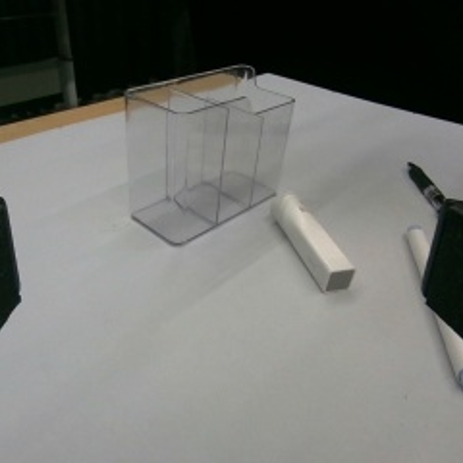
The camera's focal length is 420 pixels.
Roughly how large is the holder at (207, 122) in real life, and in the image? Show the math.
Actual span ≈ 12.4 cm
Edge pixels: (206, 72), (215, 226)
Apparent span = √((215 - 206)² + (226 - 72)²) = 154 px
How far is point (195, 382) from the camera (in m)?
0.219
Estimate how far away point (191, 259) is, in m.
0.304
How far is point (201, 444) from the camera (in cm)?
19.2
